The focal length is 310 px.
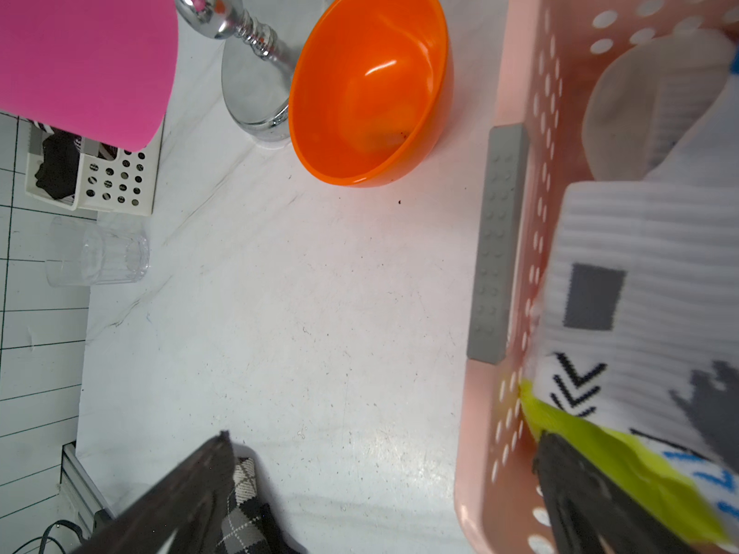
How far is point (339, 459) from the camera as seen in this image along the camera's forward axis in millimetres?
248

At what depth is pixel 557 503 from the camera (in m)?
0.083

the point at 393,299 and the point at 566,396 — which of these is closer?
the point at 566,396

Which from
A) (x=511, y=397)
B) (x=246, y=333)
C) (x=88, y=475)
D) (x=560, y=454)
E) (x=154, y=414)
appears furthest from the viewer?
(x=88, y=475)

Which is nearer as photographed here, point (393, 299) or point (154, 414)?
point (393, 299)

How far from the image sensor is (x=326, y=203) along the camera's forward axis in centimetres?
26.8

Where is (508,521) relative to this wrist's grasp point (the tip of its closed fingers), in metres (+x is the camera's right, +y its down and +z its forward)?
(0.049, 0.037, 0.021)

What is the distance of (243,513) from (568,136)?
1.154ft

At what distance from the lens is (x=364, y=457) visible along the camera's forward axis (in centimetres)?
23.6

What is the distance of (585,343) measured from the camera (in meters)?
0.104

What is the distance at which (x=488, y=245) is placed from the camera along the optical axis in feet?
0.361

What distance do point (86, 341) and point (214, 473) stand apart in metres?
0.692

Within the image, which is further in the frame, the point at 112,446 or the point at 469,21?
the point at 112,446

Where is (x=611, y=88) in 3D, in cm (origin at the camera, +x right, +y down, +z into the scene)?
(11.1, -8.0, 13.7)

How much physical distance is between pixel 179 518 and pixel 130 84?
0.544 ft

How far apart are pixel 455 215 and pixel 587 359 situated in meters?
0.119

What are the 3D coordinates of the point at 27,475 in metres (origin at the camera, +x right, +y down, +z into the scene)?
(-0.628, 0.342, 0.594)

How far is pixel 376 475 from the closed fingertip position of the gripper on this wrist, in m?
0.159

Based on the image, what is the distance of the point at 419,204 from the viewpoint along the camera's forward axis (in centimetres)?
21.8

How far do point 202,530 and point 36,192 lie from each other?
2.359 ft

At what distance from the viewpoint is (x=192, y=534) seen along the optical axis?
0.082 meters

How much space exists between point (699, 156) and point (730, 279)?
37mm

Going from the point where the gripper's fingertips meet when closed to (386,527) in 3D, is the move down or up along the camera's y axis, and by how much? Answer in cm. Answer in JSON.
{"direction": "down", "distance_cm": 11.7}

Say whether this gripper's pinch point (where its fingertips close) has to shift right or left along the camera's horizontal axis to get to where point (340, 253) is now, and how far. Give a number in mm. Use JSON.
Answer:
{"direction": "left", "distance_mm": 28}

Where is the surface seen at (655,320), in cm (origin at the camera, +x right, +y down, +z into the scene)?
(8.8, 1.2, 9.1)

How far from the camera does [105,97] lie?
0.145 metres

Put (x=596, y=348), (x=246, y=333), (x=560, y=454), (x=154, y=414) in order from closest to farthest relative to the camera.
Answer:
(x=560, y=454), (x=596, y=348), (x=246, y=333), (x=154, y=414)
